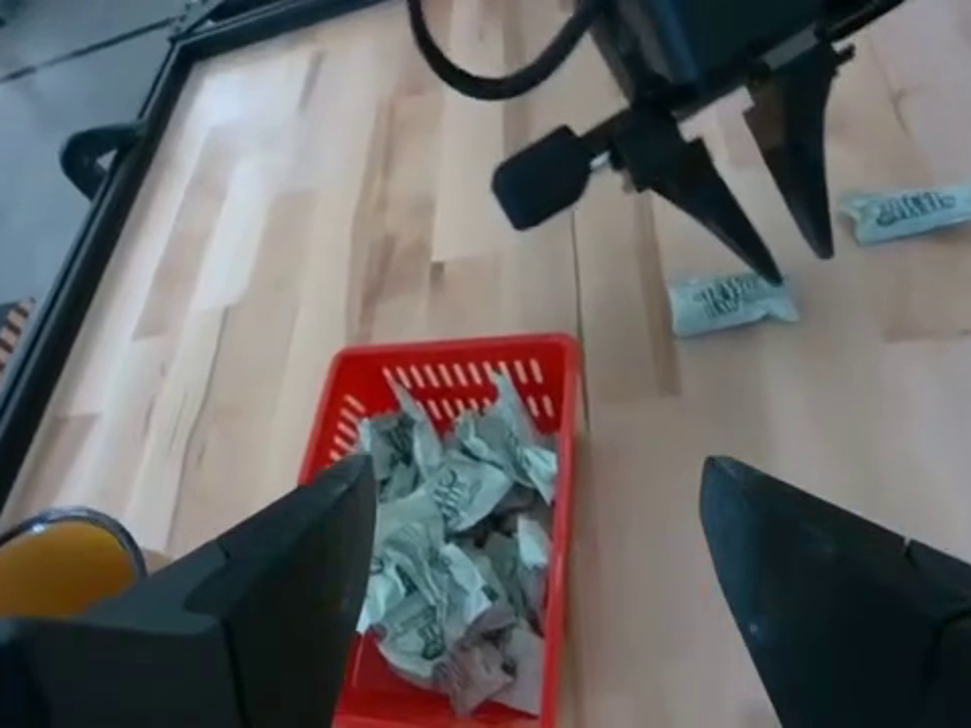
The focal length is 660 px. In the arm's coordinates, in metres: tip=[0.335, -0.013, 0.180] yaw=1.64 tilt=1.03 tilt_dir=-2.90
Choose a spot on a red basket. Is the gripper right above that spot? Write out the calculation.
Red basket: at (442, 371)
Where the gripper would land: (638, 697)
Gap right in the picture ~ -0.063 m
Gap up in the picture ~ 0.128 m
Picture right, in the arm's axes = (cos(yaw), sin(yaw)) = (cos(1.64), sin(1.64)) = (-0.069, 0.998)
Picture up, in the arm's axes = (-sin(yaw), cos(yaw)) = (-0.998, -0.069)
Move = gap right * picture right + gap up * picture up = -0.063 * (-0.069, 0.998) + 0.128 * (-0.998, -0.069) = (-0.123, -0.072) m
New position = tip + move = (0.335, -0.013) + (-0.123, -0.072) = (0.212, -0.085) m
Length of the move = sqrt((-0.123)**2 + (-0.072)**2) = 0.143 m
Lined up (within 0.02 m)? 0.143 >= 0.02, so no
